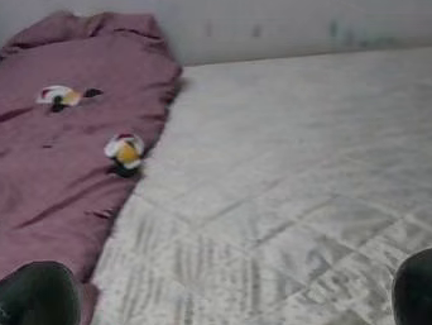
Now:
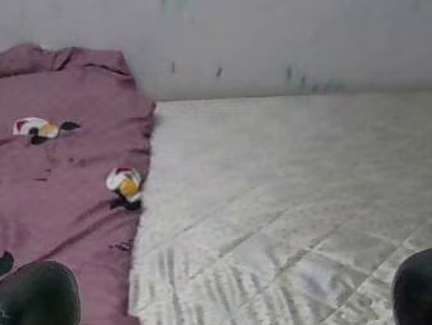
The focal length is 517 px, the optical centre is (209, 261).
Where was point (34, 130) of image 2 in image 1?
[58, 98]
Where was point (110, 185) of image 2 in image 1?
[108, 151]
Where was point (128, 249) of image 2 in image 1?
[109, 217]
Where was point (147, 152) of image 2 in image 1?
[162, 118]
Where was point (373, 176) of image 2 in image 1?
[397, 140]
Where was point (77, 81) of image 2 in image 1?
[105, 47]
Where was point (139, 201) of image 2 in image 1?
[137, 168]
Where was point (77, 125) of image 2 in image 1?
[100, 92]
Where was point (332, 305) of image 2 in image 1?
[302, 282]
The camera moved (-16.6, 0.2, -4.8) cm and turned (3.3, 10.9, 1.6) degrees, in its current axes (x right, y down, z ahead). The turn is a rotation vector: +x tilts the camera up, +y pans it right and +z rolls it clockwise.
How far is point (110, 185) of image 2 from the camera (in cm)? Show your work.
Match in image 1: (108, 151)
Lens distortion: small
With the camera's turn undone = (108, 151) rotated by (-3.3, -10.9, -1.6) degrees = (-1, 181)
Parallax in x = -1 - 110 = -111 px
Pixels from centre = -1 - 209 = -210 px
Depth = (focal length * move right - pixels from centre * move ahead) / parallax = (517 * (-16.6) - (-210) * (-4.8)) / (-111) = (-8582.2 - 1008) / (-111) = -9590.2 / (-111) = 86.4 cm
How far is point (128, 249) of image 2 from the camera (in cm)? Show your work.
Match in image 1: (109, 217)
Lens distortion: small
With the camera's turn undone = (109, 217) rotated by (-3.3, -10.9, -1.6) degrees = (1, 250)
Parallax in x = 1 - 128 = -127 px
Pixels from centre = 1 - 209 = -208 px
Depth = (focal length * move right - pixels from centre * move ahead) / parallax = (517 * (-16.6) - (-208) * (-4.8)) / (-127) = (-8582.2 - 998.4) / (-127) = -9580.6 / (-127) = 75.4 cm
